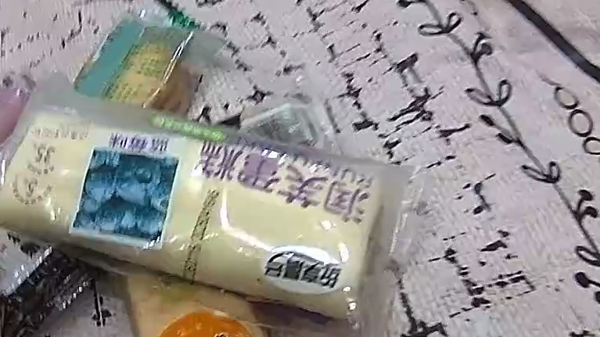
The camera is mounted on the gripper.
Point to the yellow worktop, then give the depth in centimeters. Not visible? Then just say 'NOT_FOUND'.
NOT_FOUND
